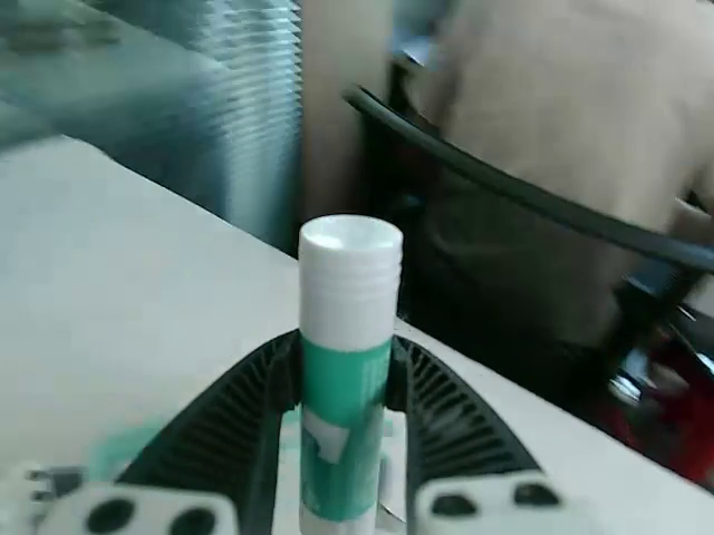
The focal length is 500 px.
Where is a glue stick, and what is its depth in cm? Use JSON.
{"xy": [350, 253], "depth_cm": 11.4}
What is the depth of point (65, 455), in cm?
39.1
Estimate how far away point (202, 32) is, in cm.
95.4
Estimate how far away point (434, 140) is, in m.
0.574
